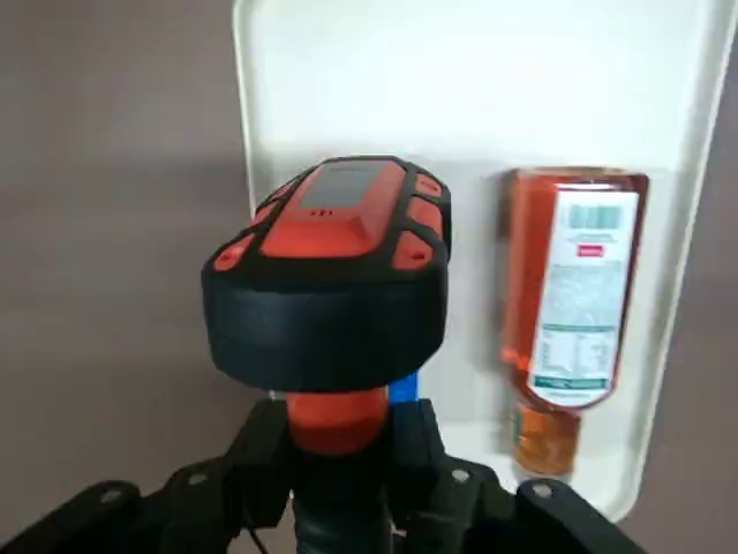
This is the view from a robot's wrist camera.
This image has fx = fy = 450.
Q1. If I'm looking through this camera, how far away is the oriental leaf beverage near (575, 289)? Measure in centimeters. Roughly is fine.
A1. About 23 cm.

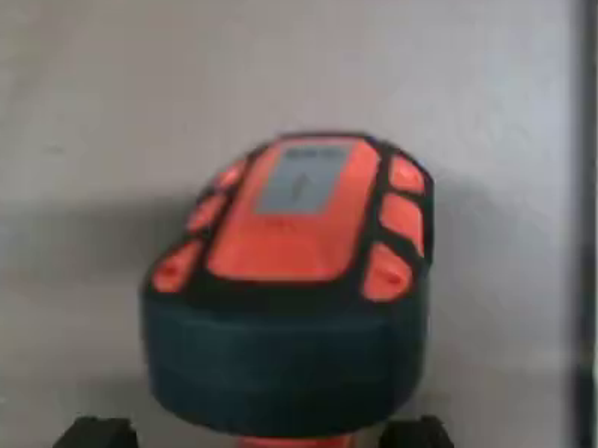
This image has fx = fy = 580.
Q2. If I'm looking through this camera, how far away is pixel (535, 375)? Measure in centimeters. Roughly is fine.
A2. About 19 cm.

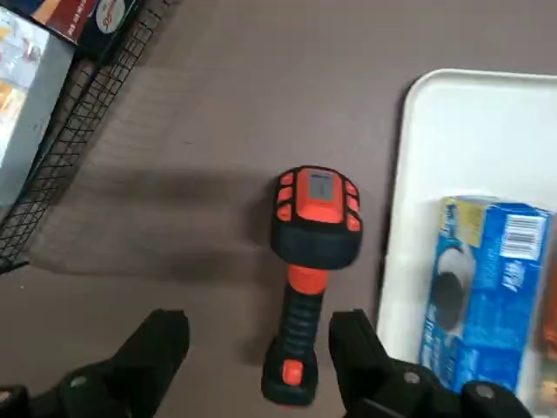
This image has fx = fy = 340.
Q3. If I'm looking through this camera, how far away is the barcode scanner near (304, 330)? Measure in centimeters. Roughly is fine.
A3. About 27 cm.

